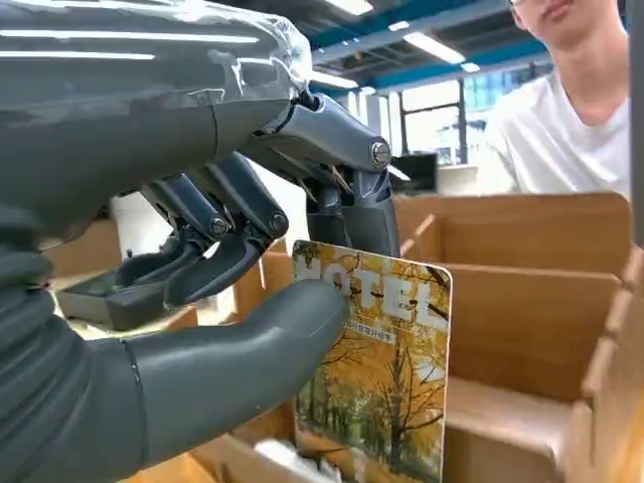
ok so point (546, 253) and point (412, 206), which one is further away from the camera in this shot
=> point (412, 206)
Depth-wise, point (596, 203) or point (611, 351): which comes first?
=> point (611, 351)
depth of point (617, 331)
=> 13 cm
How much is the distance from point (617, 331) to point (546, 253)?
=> 9 cm
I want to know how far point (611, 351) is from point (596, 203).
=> 10 cm
